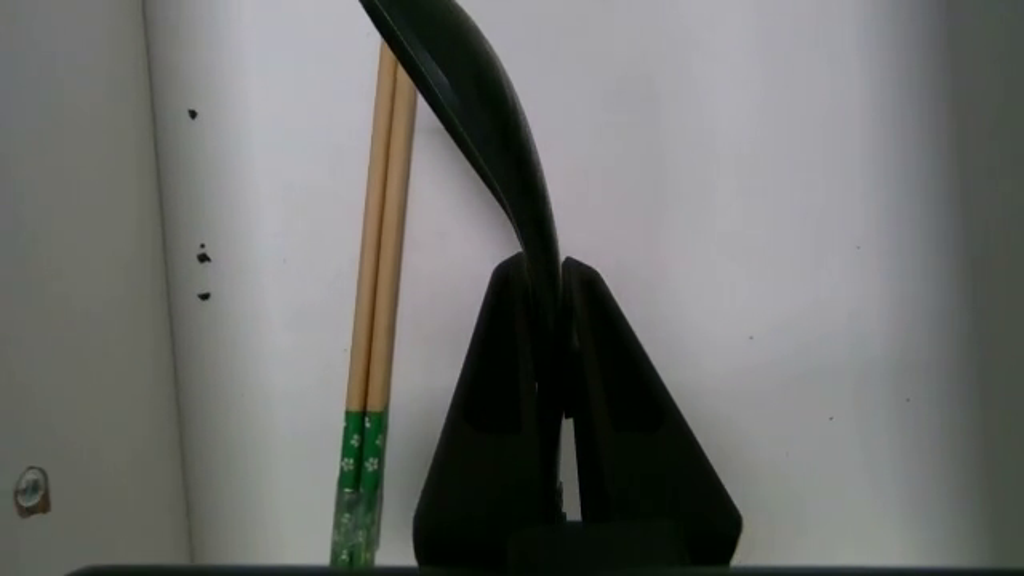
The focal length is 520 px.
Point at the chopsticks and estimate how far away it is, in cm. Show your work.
Pixel: (381, 240)
Edge pixels: (356, 304), (396, 308)
Size in pixels = √((396 - 356)² + (308 - 304)²) = 40 px
Real size ≈ 1.4 cm
Depth = focal length · real size / size in pixels = 520 · 1.4 / 40 = 18.2 cm
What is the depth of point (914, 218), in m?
0.192
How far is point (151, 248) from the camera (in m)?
0.170
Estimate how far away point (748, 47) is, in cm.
18.9
